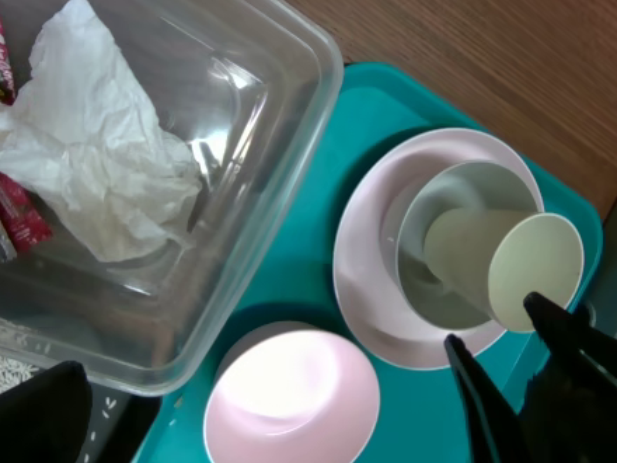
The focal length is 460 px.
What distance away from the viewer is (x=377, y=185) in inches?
12.63

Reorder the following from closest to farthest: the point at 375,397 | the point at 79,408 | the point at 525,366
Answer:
the point at 79,408, the point at 375,397, the point at 525,366

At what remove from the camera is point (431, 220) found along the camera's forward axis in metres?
0.34

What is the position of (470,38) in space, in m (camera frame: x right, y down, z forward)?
(0.123, -0.146, 0.340)

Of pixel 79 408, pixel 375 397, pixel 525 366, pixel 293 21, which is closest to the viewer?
pixel 79 408

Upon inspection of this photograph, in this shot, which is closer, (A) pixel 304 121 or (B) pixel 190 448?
(A) pixel 304 121

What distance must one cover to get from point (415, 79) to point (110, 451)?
1.087ft

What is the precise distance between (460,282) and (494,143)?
113mm

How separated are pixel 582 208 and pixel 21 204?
0.41 meters

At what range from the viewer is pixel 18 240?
0.23 m

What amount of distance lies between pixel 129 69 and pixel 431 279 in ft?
0.84

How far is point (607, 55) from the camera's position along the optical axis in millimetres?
384

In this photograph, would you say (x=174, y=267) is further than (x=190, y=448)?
No

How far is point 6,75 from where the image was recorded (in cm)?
23.9

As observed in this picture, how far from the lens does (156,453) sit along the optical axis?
323mm

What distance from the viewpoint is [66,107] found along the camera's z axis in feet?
0.77

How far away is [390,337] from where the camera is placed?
35.6cm

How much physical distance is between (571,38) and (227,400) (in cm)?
39.1

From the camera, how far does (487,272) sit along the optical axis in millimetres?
268

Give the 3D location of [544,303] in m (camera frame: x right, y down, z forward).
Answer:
(0.119, 0.036, 0.228)

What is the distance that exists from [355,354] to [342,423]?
0.204 feet

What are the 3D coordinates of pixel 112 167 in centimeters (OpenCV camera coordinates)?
(-10.8, -3.5, 25.2)
